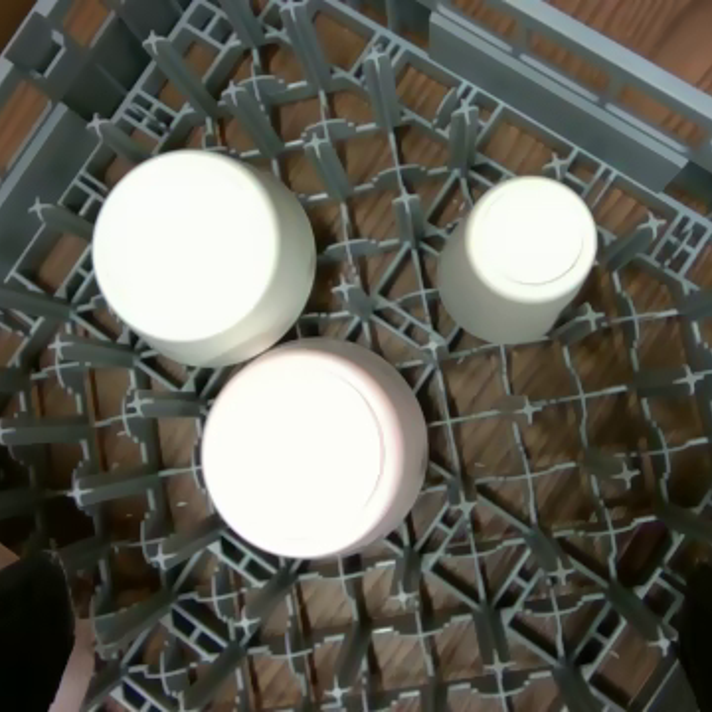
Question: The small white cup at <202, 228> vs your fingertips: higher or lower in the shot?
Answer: higher

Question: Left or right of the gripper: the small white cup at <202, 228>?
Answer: left

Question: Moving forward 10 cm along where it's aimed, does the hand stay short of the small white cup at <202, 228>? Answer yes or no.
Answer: yes

